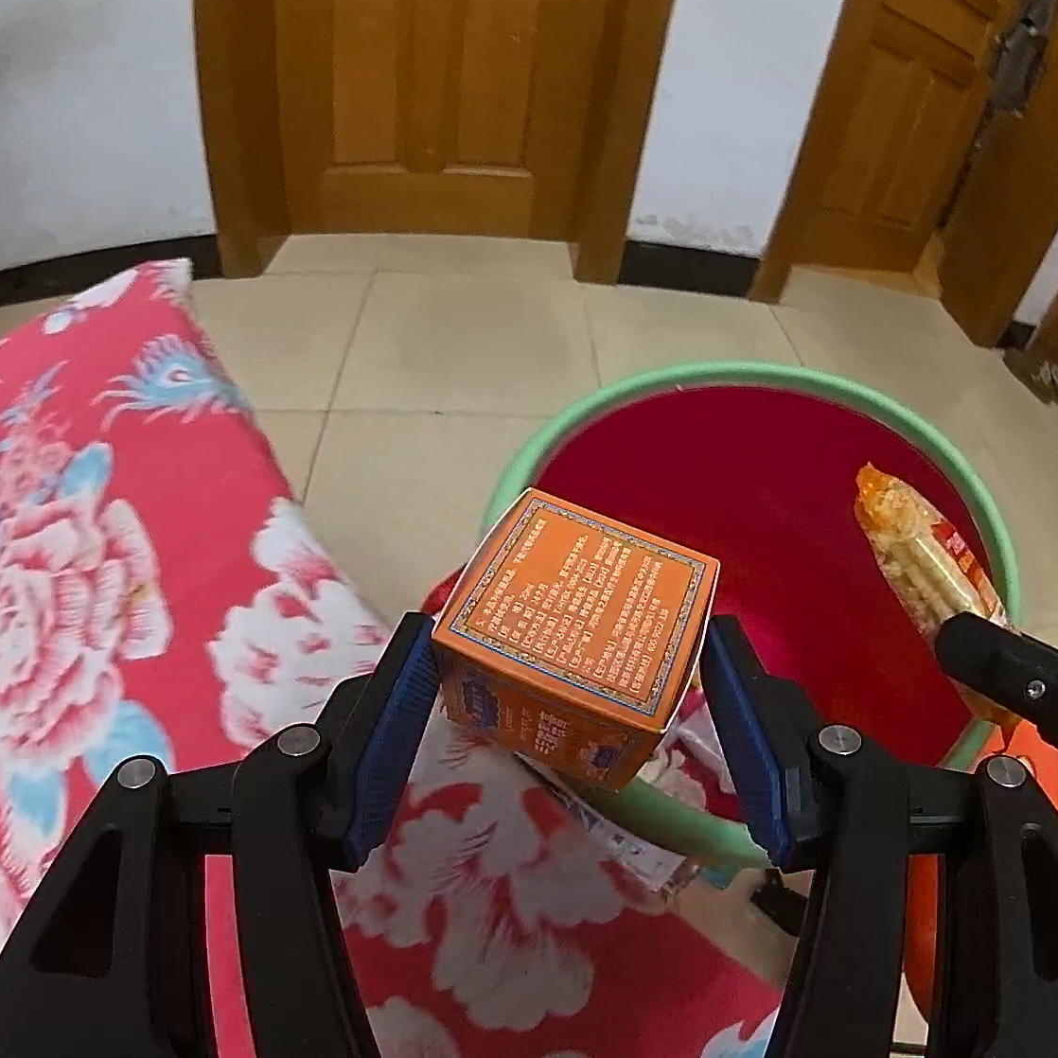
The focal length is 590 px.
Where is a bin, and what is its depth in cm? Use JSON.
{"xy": [980, 510], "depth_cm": 23.7}
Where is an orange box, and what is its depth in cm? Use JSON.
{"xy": [575, 628], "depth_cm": 11.0}
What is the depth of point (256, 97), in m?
0.986
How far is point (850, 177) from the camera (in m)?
1.429
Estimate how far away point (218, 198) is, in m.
1.047
